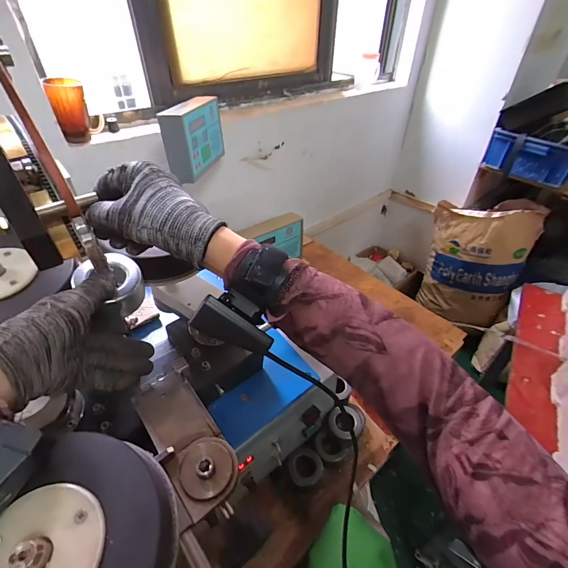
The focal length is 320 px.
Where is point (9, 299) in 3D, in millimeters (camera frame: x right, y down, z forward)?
(-256, 14, 301)

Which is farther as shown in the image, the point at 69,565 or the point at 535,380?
the point at 535,380

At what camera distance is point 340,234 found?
6.168 feet

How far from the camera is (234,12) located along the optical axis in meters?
0.961

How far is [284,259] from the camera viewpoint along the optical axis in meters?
0.262

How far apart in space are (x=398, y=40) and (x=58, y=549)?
1.676 meters

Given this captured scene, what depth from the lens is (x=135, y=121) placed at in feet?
2.812

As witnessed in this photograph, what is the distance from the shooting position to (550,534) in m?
0.172

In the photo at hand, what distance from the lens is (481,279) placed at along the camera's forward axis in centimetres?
135.6

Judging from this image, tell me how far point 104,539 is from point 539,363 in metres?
0.878

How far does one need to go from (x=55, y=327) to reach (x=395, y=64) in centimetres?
156.6

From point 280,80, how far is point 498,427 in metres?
1.188

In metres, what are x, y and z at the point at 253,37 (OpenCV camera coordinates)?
(-0.093, -0.758, 0.995)

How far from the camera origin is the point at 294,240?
0.991m

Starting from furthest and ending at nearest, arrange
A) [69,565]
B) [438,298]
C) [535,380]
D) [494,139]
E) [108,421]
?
1. [438,298]
2. [494,139]
3. [535,380]
4. [108,421]
5. [69,565]

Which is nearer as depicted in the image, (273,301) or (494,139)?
(273,301)

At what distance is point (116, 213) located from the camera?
267 millimetres

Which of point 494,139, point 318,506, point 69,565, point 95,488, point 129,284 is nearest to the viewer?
point 69,565

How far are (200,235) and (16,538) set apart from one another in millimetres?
219

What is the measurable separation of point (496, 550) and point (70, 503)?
0.256 metres

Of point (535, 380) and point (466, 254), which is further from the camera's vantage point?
point (466, 254)

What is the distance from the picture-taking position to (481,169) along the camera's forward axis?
1377 millimetres

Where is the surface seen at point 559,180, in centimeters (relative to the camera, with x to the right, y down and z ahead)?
(94.4, -35.4, 110.7)
